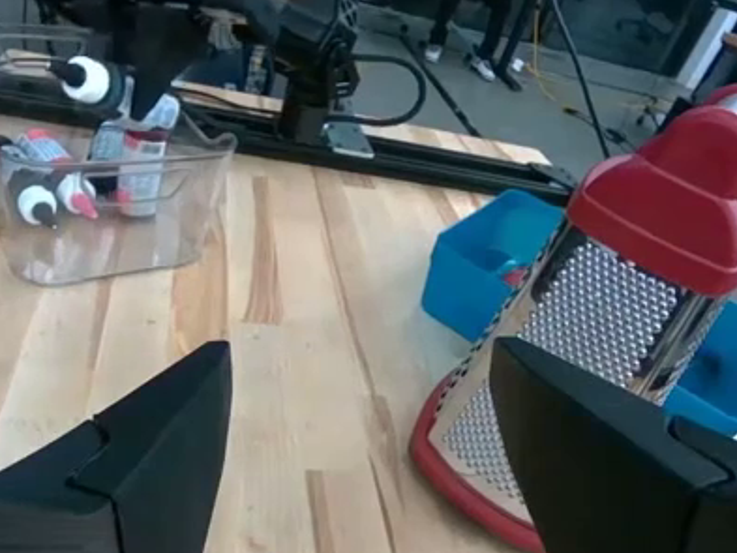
Operator: Compute the depth of the spot at 612,306 in camera coordinates.
A) 55.0 cm
B) 29.3 cm
Robot: B
Operator: Is the spot at 578,113 farther from the camera than the spot at 430,368, or is it the other way around?
A) the spot at 430,368
B) the spot at 578,113
Robot: B
Operator: Which one's further back, the spot at 409,390 or the spot at 546,113?
A) the spot at 409,390
B) the spot at 546,113
Robot: B
Operator: Which of the spot at 677,6 and the spot at 115,184 is at the greater distance from the camera?
A) the spot at 115,184
B) the spot at 677,6
Robot: B
